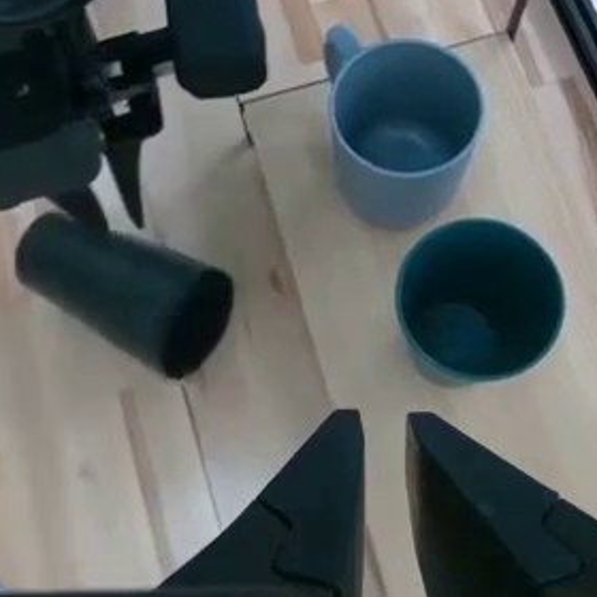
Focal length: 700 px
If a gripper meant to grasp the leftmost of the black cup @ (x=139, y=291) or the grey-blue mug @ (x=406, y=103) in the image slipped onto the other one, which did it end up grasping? the grey-blue mug
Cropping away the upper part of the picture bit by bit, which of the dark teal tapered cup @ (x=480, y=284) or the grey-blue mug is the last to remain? the dark teal tapered cup
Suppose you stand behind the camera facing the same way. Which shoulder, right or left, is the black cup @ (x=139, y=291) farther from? right
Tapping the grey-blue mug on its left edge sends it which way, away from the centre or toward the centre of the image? away from the centre
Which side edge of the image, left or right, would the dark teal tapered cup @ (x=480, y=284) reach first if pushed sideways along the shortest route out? right
